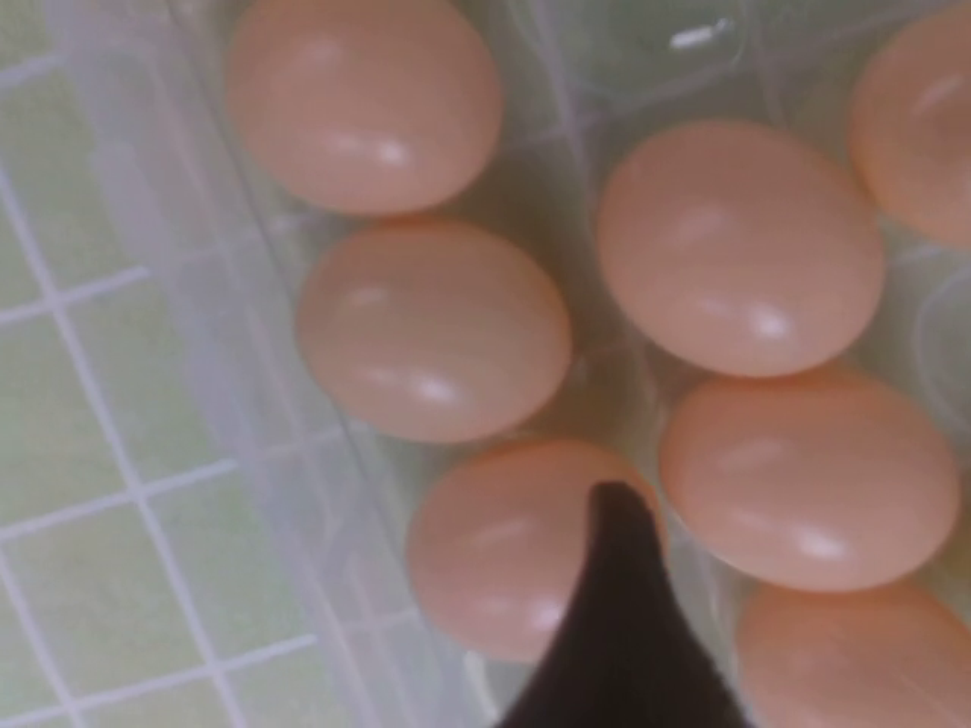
> What's the egg at pixel x=739, y=246's width?
(a) 3 cm
(b) 8 cm
(c) 13 cm
(d) 5 cm
d
